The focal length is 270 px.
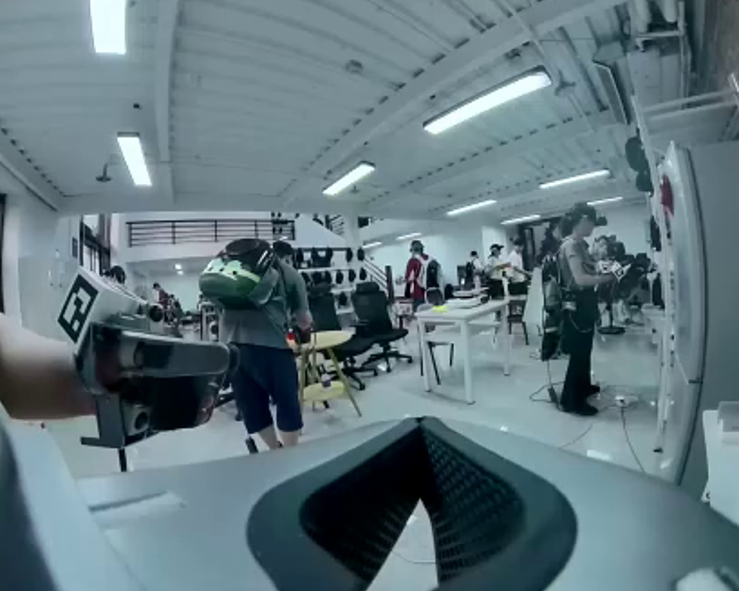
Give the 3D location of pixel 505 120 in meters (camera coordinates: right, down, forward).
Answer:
(1.529, -2.105, 2.598)

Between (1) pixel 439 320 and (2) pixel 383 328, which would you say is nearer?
(1) pixel 439 320

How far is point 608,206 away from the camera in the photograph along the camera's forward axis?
12.601ft

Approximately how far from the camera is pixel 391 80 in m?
2.05

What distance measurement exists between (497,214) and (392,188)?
198.0 cm

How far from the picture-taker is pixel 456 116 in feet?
6.65

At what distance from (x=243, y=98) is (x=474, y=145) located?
2.91m

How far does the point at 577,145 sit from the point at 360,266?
4.13 meters

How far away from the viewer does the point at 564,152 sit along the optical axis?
324.8 centimetres

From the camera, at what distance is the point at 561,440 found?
1355mm

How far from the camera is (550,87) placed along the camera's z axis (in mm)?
1882

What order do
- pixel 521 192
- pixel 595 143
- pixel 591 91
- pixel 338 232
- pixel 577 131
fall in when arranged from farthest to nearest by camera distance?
pixel 338 232
pixel 521 192
pixel 595 143
pixel 577 131
pixel 591 91

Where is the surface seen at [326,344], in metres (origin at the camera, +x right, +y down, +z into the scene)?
(-0.375, 0.415, 2.343)

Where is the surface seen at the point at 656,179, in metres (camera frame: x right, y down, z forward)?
(1.383, -0.578, 0.811)

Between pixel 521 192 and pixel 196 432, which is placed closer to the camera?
pixel 196 432

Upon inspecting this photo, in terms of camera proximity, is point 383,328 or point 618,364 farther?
point 383,328

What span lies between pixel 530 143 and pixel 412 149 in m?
1.63

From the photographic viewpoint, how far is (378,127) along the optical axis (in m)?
2.53

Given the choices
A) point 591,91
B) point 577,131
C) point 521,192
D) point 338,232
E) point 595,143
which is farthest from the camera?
point 338,232

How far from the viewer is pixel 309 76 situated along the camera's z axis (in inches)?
77.22

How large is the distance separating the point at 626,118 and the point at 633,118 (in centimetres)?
10.5

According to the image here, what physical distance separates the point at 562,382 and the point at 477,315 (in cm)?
110.1

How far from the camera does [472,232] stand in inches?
179.52
